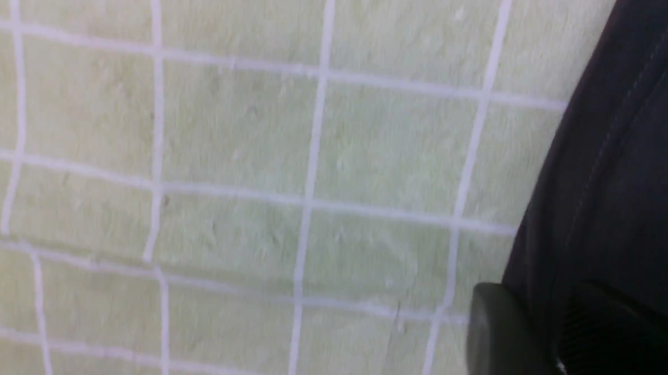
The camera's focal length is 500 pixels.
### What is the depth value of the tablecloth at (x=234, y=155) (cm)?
16.0

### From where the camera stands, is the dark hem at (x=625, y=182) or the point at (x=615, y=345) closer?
point at (x=615, y=345)

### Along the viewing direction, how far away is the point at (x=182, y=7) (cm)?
14.6

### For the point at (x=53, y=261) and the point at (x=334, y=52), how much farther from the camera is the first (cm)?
3.5

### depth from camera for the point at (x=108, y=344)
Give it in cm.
19.1

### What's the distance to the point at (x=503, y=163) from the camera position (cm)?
15.2

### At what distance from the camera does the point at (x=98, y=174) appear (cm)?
16.8

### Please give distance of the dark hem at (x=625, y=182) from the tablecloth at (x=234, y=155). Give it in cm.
11.8

